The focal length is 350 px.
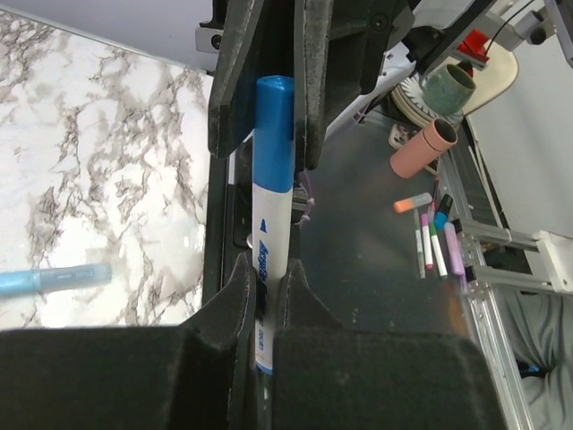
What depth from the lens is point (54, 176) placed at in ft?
1.535

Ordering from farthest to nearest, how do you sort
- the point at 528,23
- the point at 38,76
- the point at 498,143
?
the point at 498,143 → the point at 528,23 → the point at 38,76

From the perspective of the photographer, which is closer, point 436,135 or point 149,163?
point 149,163

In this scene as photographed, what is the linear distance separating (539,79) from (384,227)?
7.259ft

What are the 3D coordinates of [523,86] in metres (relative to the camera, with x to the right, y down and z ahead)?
(1.533, -0.868, 2.268)

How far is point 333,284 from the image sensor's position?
584 mm

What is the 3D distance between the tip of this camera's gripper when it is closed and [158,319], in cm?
35.5

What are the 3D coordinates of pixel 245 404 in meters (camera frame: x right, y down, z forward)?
(-0.008, 0.035, 0.067)

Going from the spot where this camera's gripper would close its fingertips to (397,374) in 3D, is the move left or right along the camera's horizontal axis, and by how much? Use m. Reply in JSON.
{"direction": "right", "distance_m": 0.016}

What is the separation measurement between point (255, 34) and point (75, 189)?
48.0 centimetres

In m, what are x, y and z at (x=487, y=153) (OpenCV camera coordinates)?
(1.415, -0.467, 2.478)

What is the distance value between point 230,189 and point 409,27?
0.389 metres

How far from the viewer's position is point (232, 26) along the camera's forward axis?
8.8 centimetres

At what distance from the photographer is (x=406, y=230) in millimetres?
716

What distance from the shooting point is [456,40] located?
42.1 centimetres

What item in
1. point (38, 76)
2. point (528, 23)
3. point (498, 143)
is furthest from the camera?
point (498, 143)

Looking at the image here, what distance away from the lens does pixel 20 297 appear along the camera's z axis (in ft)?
1.293

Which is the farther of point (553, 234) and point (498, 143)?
point (498, 143)

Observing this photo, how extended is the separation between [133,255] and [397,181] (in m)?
0.556

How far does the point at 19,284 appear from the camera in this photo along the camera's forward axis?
38.5 cm

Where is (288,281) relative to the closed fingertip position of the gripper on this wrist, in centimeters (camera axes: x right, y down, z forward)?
(0.6, 0.1, -4.0)

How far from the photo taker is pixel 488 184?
2.442m

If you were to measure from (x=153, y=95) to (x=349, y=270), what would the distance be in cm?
45.2

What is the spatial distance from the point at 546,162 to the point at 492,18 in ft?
6.275

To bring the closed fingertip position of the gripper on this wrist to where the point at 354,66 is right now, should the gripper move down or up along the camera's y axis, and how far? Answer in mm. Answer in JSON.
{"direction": "up", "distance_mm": 76}

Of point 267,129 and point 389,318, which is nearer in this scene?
point 267,129

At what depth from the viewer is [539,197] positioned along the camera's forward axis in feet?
6.985
